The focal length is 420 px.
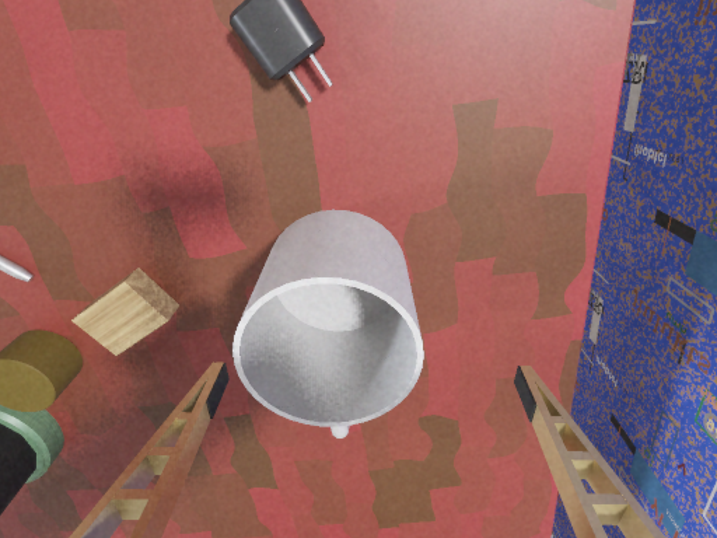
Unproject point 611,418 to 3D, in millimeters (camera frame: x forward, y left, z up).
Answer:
(668, -415, -244)

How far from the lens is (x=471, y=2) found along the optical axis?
0.659ft

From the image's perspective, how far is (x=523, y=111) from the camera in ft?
0.734

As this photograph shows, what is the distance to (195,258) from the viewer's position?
0.876 feet

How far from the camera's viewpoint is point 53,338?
0.290m

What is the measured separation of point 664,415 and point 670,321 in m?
0.131

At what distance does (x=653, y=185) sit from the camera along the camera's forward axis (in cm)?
50.4

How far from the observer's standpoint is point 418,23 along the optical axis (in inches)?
8.08

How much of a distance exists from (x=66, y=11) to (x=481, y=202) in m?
0.233

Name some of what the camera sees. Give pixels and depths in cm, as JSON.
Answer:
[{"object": "plug", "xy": [279, 31], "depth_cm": 18.4}, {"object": "mug", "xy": [331, 328], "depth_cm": 28.7}, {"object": "block", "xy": [126, 313], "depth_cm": 26.3}, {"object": "cylinder", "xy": [31, 371], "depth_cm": 26.9}]

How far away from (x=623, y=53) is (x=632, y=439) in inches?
24.00

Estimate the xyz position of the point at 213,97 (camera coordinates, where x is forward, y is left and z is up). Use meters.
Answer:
(0.223, 0.076, 0.090)

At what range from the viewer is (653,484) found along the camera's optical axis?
0.570 m

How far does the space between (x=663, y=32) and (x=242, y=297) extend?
21.25 inches

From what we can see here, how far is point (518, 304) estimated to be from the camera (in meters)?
0.282
